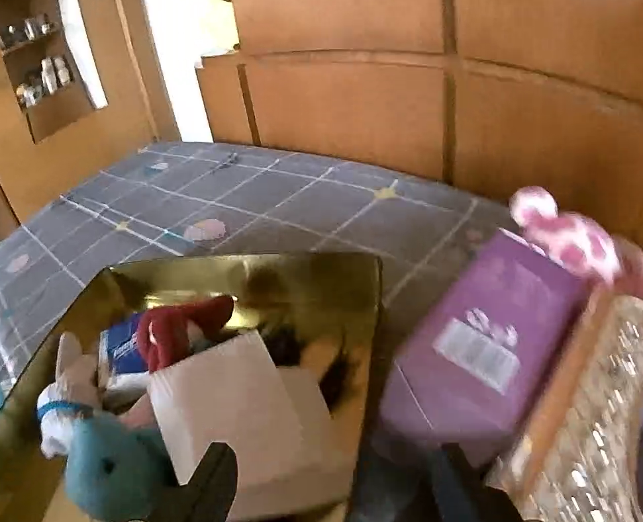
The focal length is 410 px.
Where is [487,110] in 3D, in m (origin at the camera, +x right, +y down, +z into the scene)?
(0.192, -0.189, 0.439)

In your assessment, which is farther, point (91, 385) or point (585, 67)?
point (585, 67)

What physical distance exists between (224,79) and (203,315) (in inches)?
23.86

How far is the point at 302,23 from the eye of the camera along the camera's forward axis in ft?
1.79

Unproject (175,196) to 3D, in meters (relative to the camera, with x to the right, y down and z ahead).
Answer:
(-0.228, -0.107, 0.610)

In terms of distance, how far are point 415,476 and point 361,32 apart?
52.4 centimetres

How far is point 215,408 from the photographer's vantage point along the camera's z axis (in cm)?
21.5

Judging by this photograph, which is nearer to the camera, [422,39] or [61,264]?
[422,39]

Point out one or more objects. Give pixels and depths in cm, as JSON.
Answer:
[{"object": "purple box", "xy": [482, 343], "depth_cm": 16.8}, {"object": "red sock", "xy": [174, 329], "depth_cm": 26.9}]

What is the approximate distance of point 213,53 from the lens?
790 millimetres

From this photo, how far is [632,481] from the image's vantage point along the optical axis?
98 millimetres

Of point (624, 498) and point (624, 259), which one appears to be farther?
point (624, 259)

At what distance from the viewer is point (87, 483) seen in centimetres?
18.7

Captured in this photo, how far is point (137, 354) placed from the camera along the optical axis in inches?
11.44

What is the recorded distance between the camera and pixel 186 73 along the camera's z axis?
5.517 feet

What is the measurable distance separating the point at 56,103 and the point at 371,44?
8.238 ft

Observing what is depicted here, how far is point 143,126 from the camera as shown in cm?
184.7

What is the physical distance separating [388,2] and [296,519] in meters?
0.55
